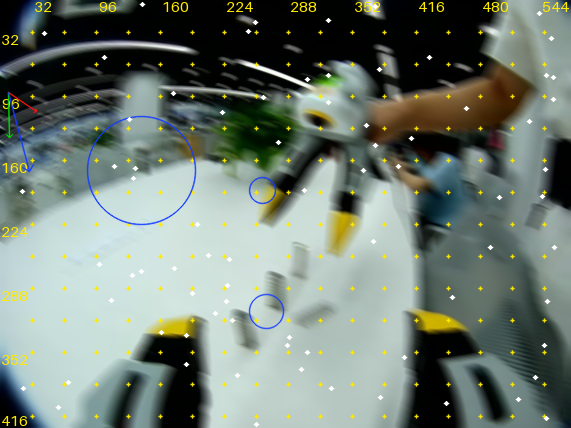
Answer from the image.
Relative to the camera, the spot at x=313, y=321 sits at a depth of 25.2 centimetres.
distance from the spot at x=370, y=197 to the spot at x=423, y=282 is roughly 44.1 centimetres
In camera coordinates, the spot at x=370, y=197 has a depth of 72.3 centimetres.
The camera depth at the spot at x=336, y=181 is 86.7 centimetres.
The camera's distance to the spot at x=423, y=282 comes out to 32.9 centimetres.
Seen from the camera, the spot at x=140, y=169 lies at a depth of 244.1 centimetres.
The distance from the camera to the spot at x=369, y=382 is 16.6 centimetres.
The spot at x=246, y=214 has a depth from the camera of 54.0 centimetres.
